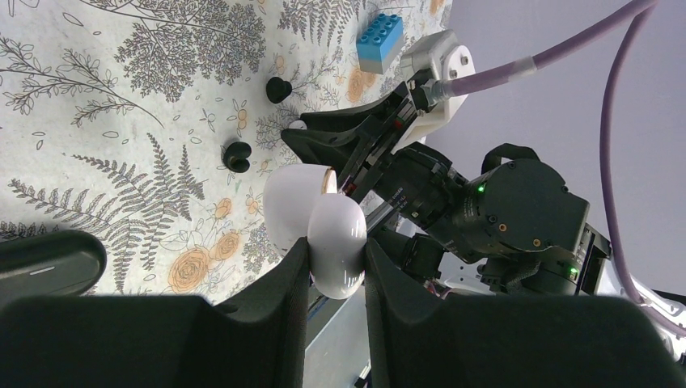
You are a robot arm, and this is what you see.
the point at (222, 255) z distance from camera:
31.5 cm
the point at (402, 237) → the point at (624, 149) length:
47.9 cm
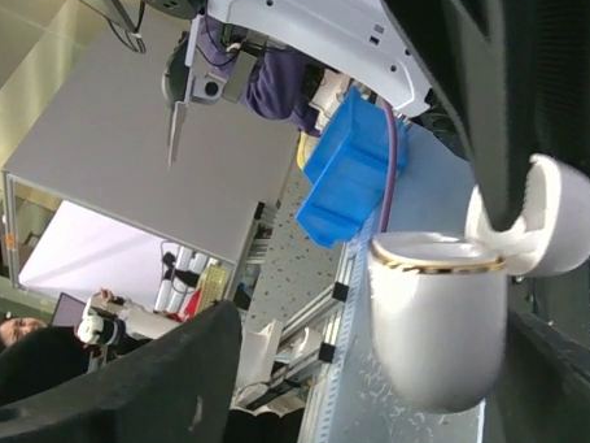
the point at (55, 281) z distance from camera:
346.3 cm
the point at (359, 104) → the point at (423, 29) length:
80.1 cm
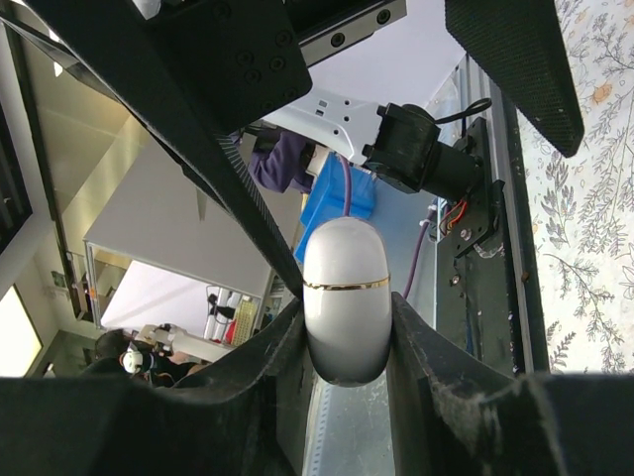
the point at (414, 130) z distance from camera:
47.4 cm
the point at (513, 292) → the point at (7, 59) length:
339.3 cm
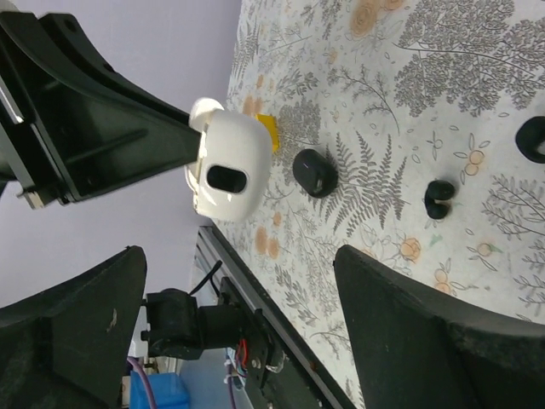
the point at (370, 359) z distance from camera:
11.0 cm
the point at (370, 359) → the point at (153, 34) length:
70.3 cm
